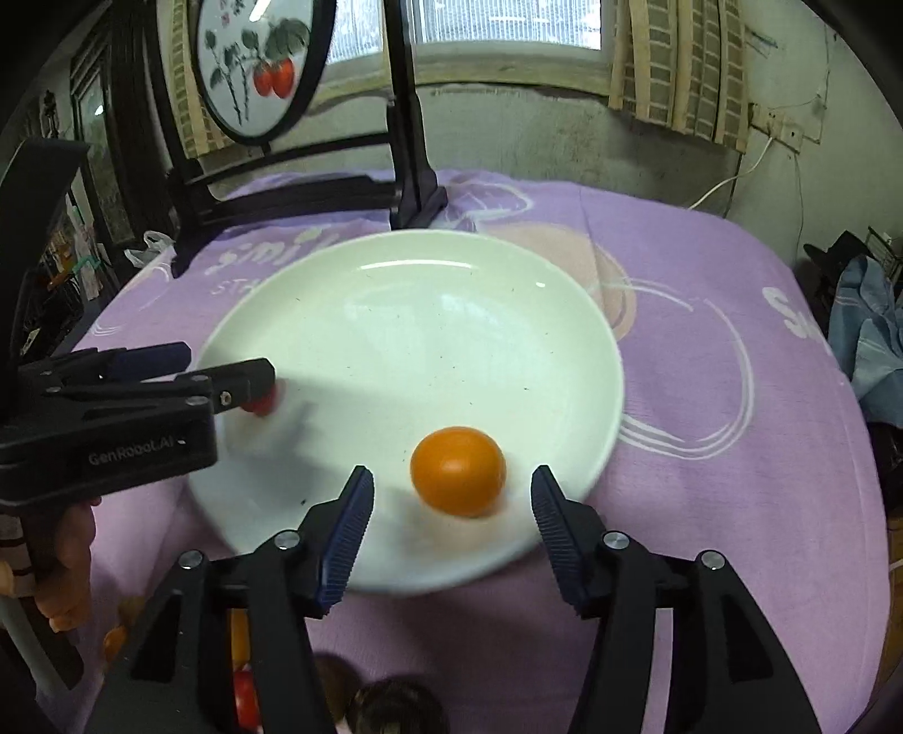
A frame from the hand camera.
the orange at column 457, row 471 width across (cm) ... 3.9
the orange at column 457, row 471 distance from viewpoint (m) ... 0.128
